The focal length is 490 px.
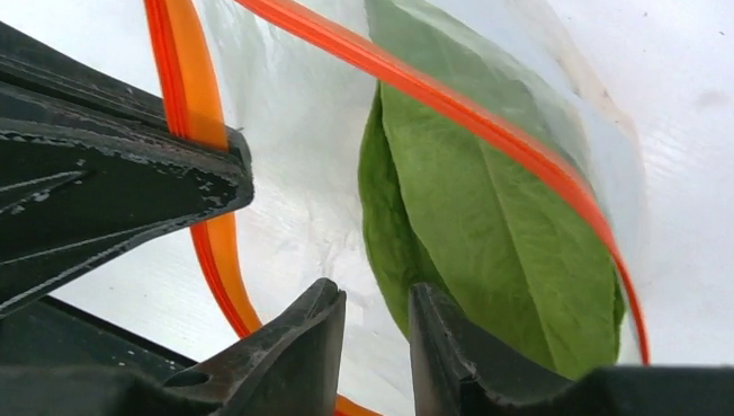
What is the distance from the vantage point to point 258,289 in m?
0.390

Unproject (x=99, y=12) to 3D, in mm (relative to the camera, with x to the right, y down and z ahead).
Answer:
(-192, -140, 358)

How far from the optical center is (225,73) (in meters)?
0.358

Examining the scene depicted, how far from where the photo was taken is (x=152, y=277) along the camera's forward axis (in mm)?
398

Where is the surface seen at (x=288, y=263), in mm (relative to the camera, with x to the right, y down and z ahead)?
(-61, 44, 382)

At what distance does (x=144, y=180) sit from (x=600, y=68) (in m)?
0.313

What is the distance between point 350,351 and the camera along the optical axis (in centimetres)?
39.1

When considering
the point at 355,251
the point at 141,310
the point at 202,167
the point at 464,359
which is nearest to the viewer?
the point at 464,359

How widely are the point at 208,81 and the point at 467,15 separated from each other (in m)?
0.257

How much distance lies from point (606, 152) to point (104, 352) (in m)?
0.434

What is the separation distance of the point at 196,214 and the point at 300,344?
52 mm

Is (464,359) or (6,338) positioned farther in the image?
(6,338)

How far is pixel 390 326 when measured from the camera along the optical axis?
0.384 meters

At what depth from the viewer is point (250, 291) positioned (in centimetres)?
39.1

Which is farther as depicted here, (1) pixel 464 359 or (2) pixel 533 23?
(2) pixel 533 23

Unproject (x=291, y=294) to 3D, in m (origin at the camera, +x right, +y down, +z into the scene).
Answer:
(-0.060, 0.069, 0.387)

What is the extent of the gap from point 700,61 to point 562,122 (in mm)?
98

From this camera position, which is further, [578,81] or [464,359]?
[578,81]

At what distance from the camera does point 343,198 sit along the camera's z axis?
1.196 feet

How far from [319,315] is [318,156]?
0.853 feet

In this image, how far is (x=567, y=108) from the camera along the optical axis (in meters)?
0.333

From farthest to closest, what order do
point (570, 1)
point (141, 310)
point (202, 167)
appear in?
point (141, 310) → point (570, 1) → point (202, 167)

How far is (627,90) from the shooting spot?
328 mm
